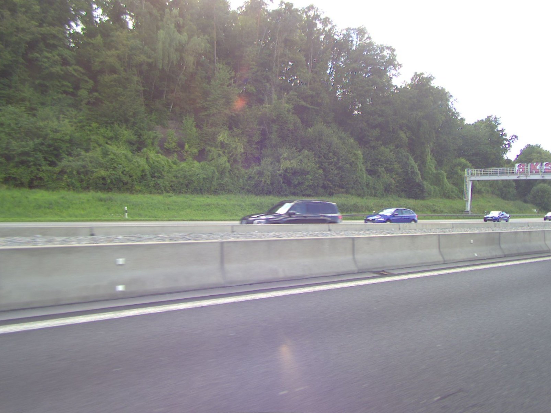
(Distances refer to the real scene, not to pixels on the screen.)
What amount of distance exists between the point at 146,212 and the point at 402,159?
57677 mm

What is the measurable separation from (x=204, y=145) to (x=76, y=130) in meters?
17.6

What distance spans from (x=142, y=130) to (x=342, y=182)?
33.6 m

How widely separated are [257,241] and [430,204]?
59754mm

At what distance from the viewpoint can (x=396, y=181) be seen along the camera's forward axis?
69814mm

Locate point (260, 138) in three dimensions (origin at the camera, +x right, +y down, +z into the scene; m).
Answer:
(-3.01, -12.79, 65.99)

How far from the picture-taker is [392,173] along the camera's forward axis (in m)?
69.0

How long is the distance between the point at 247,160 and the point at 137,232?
47.5 m

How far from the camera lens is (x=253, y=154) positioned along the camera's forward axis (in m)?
60.0

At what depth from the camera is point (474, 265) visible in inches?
364

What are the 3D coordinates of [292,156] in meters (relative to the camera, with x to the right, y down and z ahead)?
(2.82, -8.02, 56.28)

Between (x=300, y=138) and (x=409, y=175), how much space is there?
2606 centimetres

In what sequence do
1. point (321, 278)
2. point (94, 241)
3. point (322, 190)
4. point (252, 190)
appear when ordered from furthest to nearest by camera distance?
1. point (322, 190)
2. point (252, 190)
3. point (321, 278)
4. point (94, 241)

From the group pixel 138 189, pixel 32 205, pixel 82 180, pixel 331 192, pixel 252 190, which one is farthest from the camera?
pixel 331 192

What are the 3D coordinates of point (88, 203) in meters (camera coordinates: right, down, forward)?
(-16.75, -0.21, 29.98)

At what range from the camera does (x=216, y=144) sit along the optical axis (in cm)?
5522

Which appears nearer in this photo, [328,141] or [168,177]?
[168,177]

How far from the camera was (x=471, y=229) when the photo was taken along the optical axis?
1338 centimetres

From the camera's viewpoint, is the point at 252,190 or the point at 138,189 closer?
the point at 138,189

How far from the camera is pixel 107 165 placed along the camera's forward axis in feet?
127

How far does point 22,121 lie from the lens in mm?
34470

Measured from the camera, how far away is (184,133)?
5175 centimetres

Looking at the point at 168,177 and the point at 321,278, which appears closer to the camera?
the point at 321,278
